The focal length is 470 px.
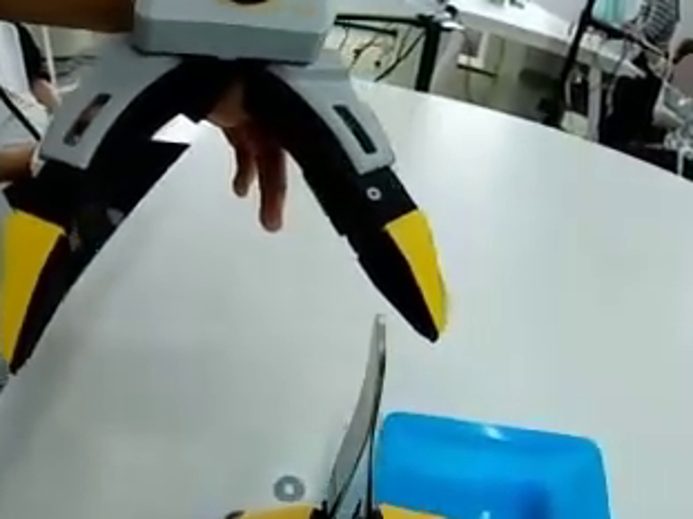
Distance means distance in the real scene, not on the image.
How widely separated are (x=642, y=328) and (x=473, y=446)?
0.262 meters

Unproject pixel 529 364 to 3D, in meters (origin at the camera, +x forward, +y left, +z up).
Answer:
(0.323, -0.135, -0.076)

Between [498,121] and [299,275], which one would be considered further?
[498,121]

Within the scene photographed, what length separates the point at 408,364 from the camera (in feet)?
1.011

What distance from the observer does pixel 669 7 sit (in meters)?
1.697

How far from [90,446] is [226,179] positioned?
0.972ft

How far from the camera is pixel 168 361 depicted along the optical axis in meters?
0.281

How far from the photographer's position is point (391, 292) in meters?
0.183

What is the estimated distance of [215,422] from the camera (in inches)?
9.98

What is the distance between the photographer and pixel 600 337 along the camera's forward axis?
1.169 ft

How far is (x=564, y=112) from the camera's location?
2.147m

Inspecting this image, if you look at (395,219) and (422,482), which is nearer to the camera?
(395,219)

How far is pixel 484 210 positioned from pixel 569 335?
6.86 inches

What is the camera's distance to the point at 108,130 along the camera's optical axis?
0.147 m

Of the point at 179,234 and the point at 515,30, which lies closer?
the point at 179,234

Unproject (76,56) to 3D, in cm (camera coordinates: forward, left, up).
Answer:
(305.9, 212.2, 165.4)

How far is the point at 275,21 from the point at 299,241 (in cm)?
24.4

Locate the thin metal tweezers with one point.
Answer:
(366, 406)
